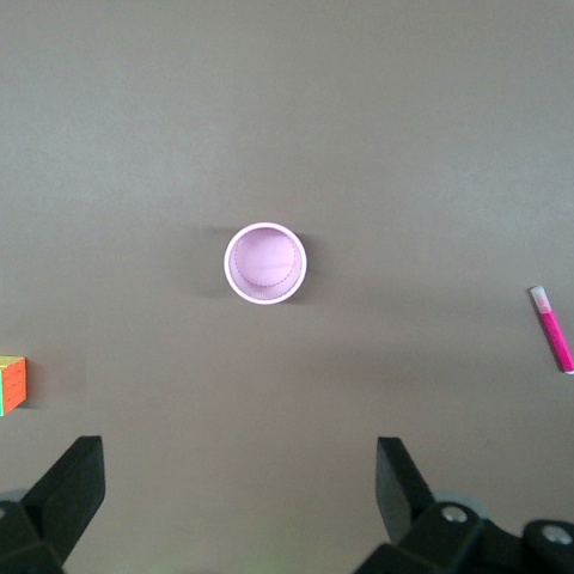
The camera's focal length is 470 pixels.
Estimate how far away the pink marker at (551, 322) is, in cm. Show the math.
Physical size: about 13.2 cm
Opposite edges: (537, 287), (572, 374)
Size in the image = sqrt((572 - 537)^2 + (374 - 287)^2) = 94 px
Depth = focal length * physical size / size in the image = 470 * 13.2 / 94 = 66.0 cm
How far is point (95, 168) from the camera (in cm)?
58.4
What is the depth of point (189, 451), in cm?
64.3
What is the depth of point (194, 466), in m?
0.65
